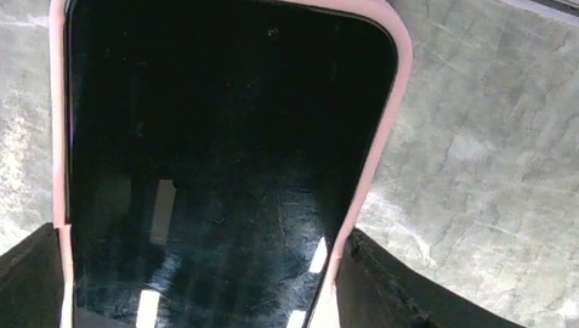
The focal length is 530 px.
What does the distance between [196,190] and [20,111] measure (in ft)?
0.16

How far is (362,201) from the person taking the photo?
13.3 cm

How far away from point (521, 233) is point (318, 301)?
6.1 cm

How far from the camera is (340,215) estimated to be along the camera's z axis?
133 mm

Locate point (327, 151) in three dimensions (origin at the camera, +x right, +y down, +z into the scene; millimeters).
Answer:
(8, -3, 123)

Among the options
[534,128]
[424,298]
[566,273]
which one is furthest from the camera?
[566,273]

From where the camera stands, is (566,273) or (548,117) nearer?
(548,117)

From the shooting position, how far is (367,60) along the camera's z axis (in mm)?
112

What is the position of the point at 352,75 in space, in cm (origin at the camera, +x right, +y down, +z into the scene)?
(1.3, -1.9, 11.4)

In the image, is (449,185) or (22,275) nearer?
(22,275)

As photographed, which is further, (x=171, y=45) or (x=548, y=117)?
(x=548, y=117)

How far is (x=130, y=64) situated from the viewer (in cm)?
10.7

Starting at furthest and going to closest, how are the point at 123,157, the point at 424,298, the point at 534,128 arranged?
the point at 534,128
the point at 123,157
the point at 424,298

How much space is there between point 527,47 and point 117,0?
0.09m

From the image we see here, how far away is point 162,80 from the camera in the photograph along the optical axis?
0.360 ft

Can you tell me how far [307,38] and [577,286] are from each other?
0.12 metres

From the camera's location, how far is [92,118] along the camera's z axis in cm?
11.3

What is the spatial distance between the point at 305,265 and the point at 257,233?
0.055ft

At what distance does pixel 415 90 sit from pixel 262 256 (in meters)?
0.06

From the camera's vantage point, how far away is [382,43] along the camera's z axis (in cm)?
11.1

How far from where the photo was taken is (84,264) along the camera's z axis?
0.443 feet

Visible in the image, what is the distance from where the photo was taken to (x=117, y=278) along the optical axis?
0.454 ft

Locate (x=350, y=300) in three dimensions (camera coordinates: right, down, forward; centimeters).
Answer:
(1.4, 3.3, 12.9)
